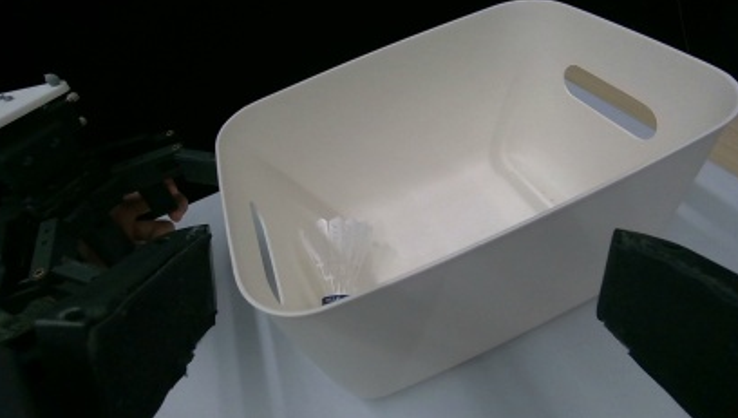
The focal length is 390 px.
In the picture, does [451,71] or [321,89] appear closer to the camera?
[321,89]

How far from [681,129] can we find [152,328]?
0.274 metres

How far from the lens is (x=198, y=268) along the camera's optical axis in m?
0.080

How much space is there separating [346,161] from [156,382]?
27.8cm

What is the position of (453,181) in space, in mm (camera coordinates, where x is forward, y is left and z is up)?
(378, -80, 26)

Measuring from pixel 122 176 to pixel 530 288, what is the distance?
26.8cm

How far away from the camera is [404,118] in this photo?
33.1 cm

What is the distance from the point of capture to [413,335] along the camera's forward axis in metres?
0.199

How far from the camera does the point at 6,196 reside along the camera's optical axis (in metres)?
0.242

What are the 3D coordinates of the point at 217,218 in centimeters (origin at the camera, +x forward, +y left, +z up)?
(42.6, 16.4, -1.0)

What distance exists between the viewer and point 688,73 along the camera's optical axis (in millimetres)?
209

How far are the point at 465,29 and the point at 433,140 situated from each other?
94 mm

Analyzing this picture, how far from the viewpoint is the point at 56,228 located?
22.6 centimetres

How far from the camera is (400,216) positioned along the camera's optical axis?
1.201ft

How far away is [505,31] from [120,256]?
0.339 meters

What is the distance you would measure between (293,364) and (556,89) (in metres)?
0.296

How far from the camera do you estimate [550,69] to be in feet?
1.011

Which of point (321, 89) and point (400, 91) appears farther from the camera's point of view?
point (400, 91)

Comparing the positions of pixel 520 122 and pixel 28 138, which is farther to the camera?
pixel 520 122

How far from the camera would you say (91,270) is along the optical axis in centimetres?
19.9

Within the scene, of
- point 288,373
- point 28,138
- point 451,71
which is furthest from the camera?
point 451,71

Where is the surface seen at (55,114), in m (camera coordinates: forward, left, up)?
(0.237, 0.192, 0.058)

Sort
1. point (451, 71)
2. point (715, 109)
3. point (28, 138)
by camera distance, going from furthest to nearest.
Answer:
point (451, 71) → point (28, 138) → point (715, 109)
